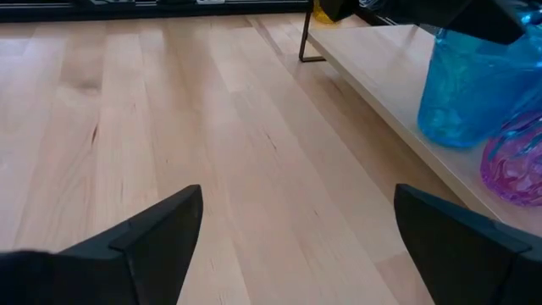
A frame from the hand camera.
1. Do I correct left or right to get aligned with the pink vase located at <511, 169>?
Right, judging by the image.
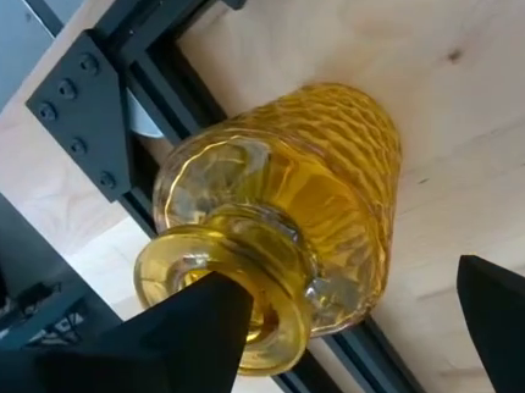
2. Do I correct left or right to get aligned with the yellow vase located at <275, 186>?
Left, judging by the image.
